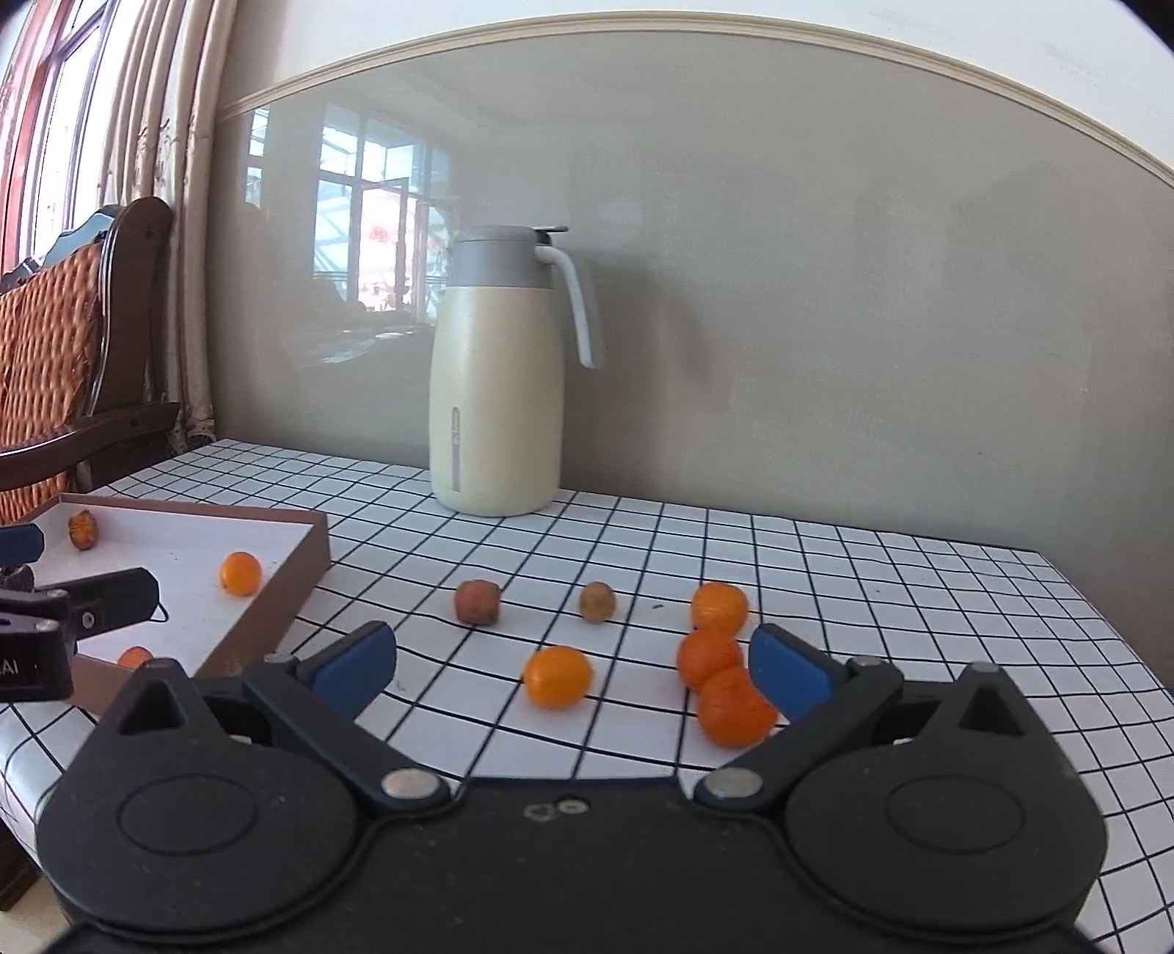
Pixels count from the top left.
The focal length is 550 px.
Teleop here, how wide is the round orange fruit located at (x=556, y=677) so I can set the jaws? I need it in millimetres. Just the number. 36
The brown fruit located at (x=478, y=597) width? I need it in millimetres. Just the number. 30
